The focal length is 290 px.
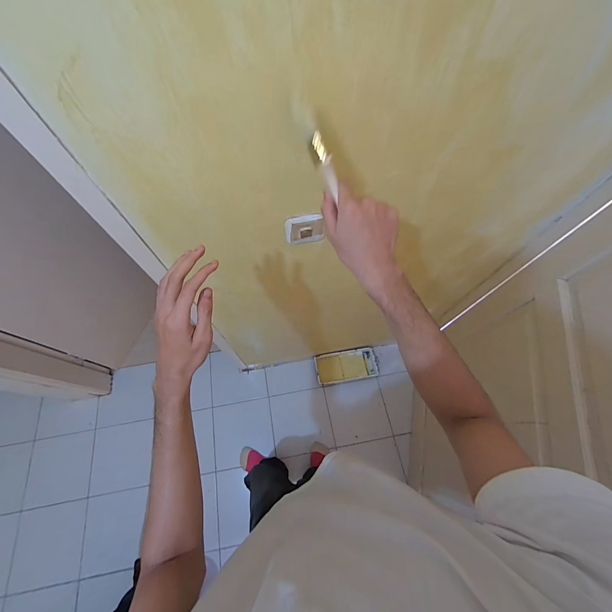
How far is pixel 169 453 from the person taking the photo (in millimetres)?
371

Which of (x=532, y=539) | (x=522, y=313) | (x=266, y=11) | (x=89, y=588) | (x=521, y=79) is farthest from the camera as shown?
(x=89, y=588)

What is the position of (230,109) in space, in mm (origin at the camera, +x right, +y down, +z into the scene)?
(-94, -240, 344)

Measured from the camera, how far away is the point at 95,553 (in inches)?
49.61

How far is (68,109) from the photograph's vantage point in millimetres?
311

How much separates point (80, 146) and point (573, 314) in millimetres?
932

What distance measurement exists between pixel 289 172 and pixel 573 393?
70.2 centimetres

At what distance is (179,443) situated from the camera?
376 mm

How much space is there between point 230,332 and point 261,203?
29.84 inches

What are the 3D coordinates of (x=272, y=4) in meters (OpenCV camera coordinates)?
(-0.033, -0.289, 0.268)

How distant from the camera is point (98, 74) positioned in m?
0.290

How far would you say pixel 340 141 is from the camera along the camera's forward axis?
40.2 centimetres

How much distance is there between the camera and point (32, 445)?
136.9 cm

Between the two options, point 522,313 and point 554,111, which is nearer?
point 554,111

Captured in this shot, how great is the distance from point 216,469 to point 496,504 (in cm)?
137.8

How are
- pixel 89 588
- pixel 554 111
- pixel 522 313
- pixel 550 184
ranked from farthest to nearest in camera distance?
pixel 89 588, pixel 522 313, pixel 550 184, pixel 554 111

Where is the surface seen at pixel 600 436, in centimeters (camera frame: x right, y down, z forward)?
(51.6, 23.0, 53.3)

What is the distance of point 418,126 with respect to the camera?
0.414 metres

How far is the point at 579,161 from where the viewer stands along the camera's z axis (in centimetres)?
56.8

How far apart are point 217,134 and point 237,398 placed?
1.327 m

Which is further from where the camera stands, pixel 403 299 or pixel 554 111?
pixel 554 111

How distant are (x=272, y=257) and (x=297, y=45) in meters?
0.399

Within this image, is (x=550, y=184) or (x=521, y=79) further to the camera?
(x=550, y=184)
